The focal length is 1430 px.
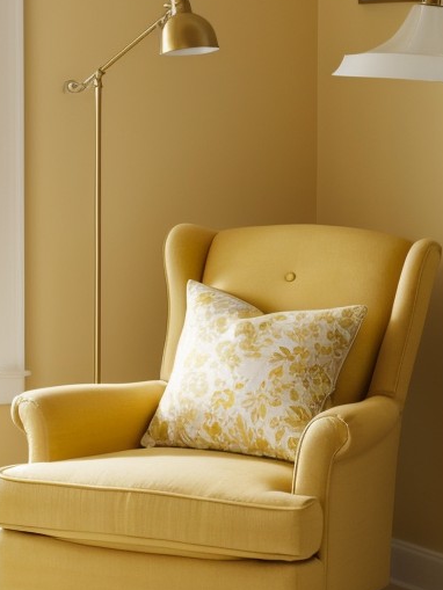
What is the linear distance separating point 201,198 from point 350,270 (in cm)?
77

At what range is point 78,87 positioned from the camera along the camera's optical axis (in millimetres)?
3954

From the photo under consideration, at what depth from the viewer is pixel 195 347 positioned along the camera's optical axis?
3.49 meters

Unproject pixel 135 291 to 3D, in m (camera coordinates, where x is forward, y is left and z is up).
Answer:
(4.15, 0.25, 0.01)

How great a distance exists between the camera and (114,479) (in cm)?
308

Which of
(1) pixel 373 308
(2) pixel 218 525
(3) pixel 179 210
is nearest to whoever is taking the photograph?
(2) pixel 218 525

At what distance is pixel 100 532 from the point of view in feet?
10.1

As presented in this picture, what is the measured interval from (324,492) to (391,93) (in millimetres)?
1455

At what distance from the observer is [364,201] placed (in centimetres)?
418

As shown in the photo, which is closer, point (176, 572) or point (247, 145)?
point (176, 572)

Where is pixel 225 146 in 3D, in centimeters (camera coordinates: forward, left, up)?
(424, -1, 44)

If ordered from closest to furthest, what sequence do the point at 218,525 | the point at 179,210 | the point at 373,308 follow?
1. the point at 218,525
2. the point at 373,308
3. the point at 179,210

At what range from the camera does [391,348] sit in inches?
135

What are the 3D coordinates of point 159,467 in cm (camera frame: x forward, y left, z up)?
(313, 13, -37)

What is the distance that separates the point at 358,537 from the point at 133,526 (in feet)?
1.73

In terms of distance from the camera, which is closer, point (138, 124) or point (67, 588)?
point (67, 588)

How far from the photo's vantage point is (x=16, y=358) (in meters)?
4.00

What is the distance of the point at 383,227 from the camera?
4.11 metres

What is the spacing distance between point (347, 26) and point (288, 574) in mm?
1887

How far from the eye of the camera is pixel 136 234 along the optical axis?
4135mm

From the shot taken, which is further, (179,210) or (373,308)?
(179,210)

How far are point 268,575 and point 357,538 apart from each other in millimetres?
336

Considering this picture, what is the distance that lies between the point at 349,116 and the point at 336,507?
1535 mm
